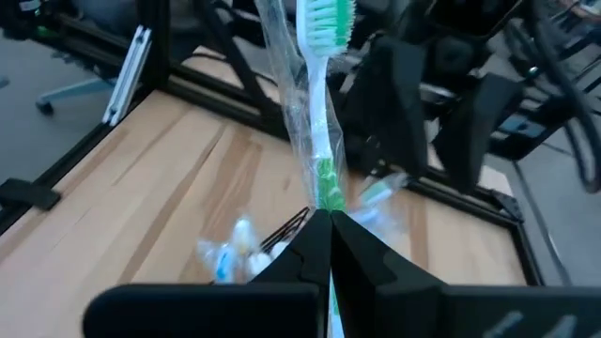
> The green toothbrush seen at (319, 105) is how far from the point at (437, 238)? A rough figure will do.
My estimate is 0.50 m.
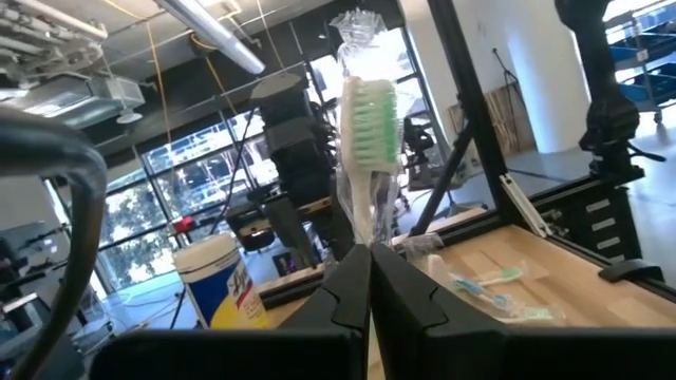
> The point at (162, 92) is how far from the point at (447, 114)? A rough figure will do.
My estimate is 3.99 m.
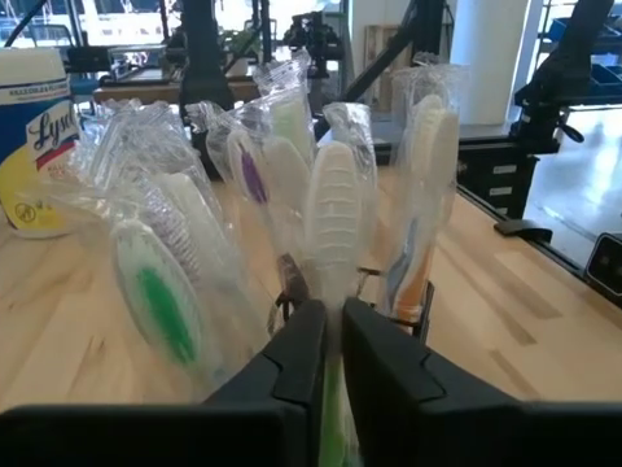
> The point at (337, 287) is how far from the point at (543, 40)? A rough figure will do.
My estimate is 5.17 m.
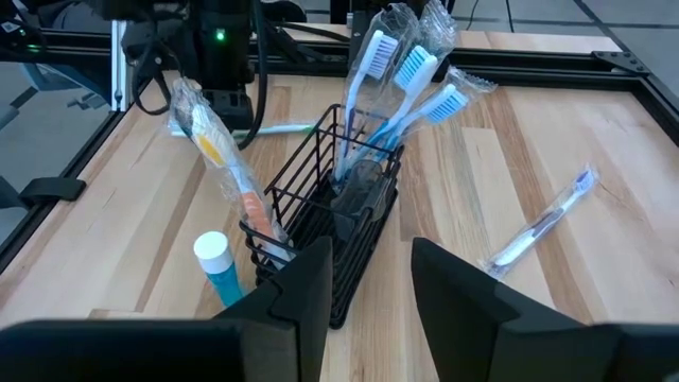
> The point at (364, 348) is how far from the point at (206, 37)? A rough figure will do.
My estimate is 0.30 m.
